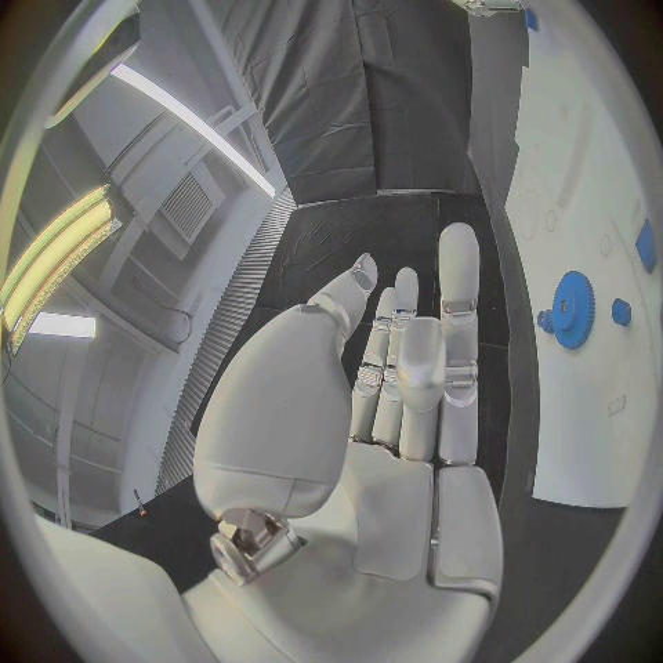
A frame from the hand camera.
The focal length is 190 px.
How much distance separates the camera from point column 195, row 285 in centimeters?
137 cm
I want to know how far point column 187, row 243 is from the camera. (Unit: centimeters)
132 cm
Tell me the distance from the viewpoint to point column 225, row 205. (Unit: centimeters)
160 cm
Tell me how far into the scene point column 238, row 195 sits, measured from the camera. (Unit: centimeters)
171 cm
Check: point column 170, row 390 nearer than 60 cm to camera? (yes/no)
no
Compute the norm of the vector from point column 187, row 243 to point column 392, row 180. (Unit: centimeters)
174 cm
